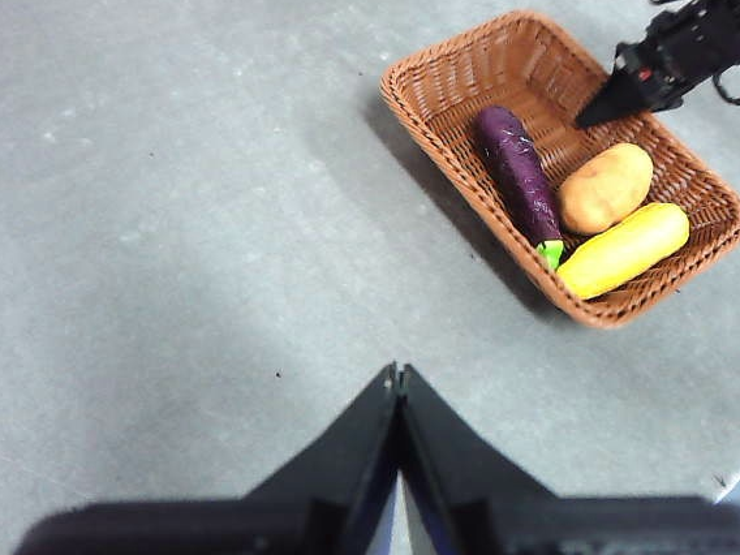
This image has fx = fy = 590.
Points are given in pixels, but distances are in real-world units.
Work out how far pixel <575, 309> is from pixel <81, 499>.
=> 34.7 cm.
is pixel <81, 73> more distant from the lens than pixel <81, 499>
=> Yes.
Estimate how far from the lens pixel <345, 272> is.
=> 48.6 cm.
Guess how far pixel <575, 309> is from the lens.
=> 41.9 cm.
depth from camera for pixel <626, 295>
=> 44.2 cm.
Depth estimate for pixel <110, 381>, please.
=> 42.2 cm.
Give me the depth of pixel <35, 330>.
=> 43.7 cm.
